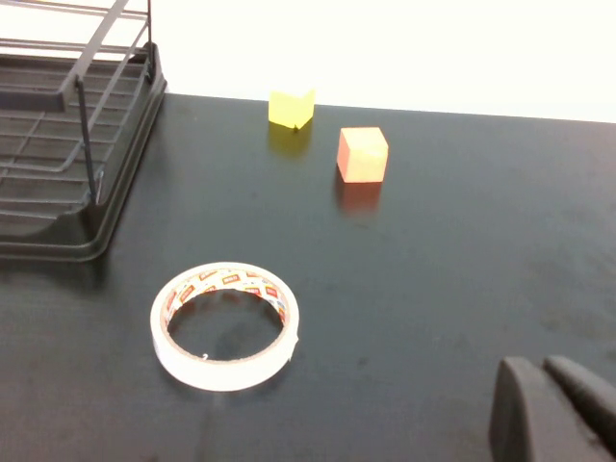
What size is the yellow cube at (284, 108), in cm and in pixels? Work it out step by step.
Physical size ≈ 4.9 cm
Opposite edges: (269, 108), (314, 108)
Size in the image = 314 - 269 = 45 px
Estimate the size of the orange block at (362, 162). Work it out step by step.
Physical size ≈ 5.1 cm
Opposite edges: (362, 127), (362, 182)
Size in the image = 182 - 127 = 55 px
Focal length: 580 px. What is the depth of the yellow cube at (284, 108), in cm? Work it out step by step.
Distance from the camera = focal length * physical size / size in the image = 580 * 4.9 / 45 = 63.2 cm
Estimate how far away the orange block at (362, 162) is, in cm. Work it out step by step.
Distance from the camera = focal length * physical size / size in the image = 580 * 5.1 / 55 = 53.8 cm
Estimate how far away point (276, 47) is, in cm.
64.1
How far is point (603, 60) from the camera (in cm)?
67.0
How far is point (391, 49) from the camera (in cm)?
64.9
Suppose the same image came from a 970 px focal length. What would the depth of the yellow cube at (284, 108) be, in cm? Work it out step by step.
Distance from the camera = focal length * physical size / size in the image = 970 * 4.9 / 45 = 105.6 cm
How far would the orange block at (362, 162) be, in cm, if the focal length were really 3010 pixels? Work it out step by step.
Distance from the camera = focal length * physical size / size in the image = 3010 * 5.1 / 55 = 279.1 cm
